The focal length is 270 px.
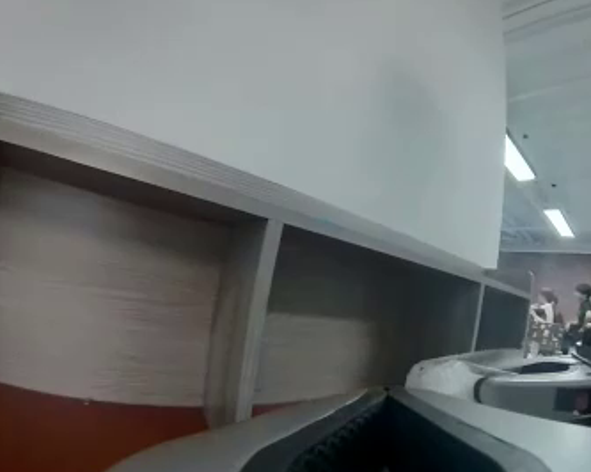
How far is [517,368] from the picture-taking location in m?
0.172

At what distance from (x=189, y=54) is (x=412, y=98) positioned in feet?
1.246

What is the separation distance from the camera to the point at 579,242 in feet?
8.995

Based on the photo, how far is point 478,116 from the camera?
1.835 feet

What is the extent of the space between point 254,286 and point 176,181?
8.2cm

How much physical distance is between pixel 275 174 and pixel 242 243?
12.6 cm

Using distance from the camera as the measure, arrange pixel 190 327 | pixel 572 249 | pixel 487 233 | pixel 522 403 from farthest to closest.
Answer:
1. pixel 572 249
2. pixel 487 233
3. pixel 190 327
4. pixel 522 403

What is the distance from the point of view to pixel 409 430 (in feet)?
0.252

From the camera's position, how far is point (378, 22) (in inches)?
16.24

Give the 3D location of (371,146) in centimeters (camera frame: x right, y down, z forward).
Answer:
(11.4, -14.3, 40.0)

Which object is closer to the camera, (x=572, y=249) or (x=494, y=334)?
(x=494, y=334)

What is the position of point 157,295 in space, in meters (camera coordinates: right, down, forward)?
(-0.142, 0.058, 0.272)

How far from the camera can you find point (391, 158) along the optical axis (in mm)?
417

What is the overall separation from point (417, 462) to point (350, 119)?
1.340ft

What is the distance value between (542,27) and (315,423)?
2097 mm

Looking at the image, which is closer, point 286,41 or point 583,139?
point 286,41

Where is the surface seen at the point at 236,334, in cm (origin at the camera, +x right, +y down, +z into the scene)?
(-4.6, 7.3, 20.1)

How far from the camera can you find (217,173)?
0.970 feet

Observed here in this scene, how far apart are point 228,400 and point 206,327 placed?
0.364 ft

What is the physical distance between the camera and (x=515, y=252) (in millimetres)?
3558

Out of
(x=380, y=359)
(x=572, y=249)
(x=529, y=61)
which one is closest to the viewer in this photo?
(x=380, y=359)

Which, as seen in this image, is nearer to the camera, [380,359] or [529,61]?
[380,359]

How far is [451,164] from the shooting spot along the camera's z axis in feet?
1.626
